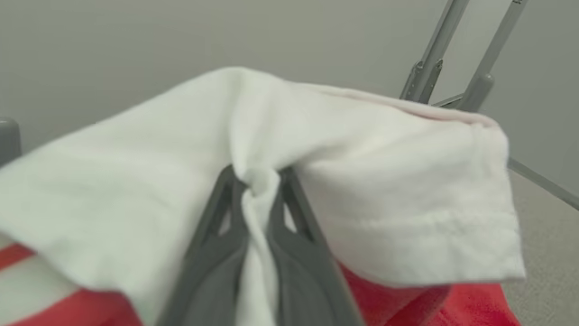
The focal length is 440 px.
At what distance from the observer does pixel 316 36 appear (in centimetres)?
81.6

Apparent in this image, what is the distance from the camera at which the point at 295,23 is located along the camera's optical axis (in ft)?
2.504

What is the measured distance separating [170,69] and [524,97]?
74.0 cm

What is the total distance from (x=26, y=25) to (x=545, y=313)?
57.3cm

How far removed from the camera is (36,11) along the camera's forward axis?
489mm

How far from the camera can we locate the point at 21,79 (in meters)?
0.522

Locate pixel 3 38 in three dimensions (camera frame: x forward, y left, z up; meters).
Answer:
(0.483, 0.326, 0.142)

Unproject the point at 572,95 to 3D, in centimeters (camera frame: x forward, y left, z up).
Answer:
(89.6, -56.2, 13.5)

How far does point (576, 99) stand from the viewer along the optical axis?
2.933 ft

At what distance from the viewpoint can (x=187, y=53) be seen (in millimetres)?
656

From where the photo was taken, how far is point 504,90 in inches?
38.37

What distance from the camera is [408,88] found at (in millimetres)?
1126

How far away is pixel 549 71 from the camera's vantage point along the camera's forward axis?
0.911 m

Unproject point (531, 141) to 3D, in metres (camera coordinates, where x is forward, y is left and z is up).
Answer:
(0.967, -0.517, 0.047)

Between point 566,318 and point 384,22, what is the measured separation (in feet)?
2.372
